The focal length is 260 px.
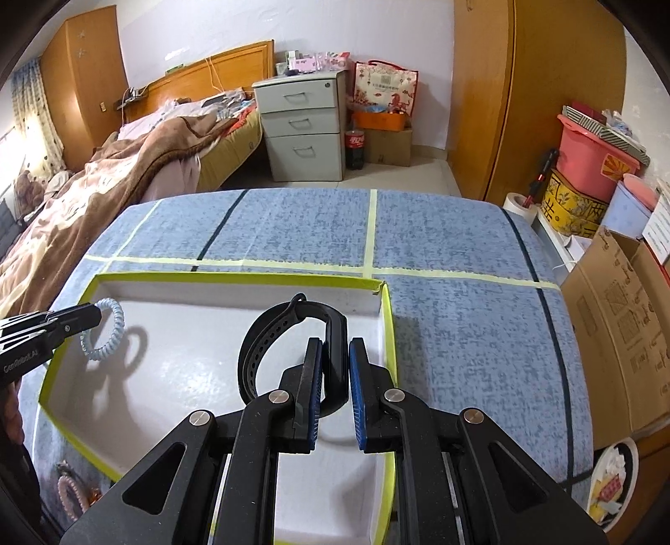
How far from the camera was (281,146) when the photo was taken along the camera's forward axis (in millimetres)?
1148

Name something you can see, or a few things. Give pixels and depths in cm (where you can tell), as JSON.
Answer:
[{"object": "pink beaded bracelet", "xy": [67, 491]}, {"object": "tray", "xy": [390, 336], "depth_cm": 12.9}]

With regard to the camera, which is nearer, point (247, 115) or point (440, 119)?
point (247, 115)

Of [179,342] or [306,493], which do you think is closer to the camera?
[306,493]

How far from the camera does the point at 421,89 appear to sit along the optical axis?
114.2 cm

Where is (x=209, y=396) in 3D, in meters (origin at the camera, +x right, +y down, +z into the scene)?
(-0.078, 0.072, 0.138)

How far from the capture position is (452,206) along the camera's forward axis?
9.73 inches

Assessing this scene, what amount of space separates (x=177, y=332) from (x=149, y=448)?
0.092 meters

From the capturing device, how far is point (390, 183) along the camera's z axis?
4.085ft

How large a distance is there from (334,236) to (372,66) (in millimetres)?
1362

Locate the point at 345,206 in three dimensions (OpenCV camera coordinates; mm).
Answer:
(12, -75, 252)

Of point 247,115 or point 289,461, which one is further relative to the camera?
point 247,115

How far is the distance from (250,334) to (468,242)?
197mm

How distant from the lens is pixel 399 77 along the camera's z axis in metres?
1.010

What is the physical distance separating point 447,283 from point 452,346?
0.053 metres

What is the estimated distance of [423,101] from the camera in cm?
119.6

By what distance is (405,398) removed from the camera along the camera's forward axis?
0.072 m

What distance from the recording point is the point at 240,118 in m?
1.009
